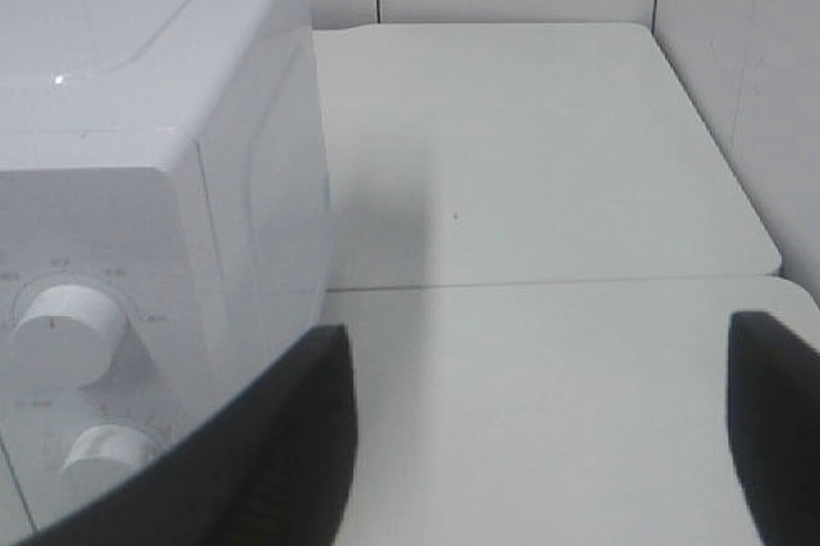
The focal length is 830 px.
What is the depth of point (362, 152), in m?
0.83
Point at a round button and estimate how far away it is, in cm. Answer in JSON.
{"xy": [69, 333], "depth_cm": 31.3}
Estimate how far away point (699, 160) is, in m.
0.82
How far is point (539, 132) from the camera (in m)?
0.87
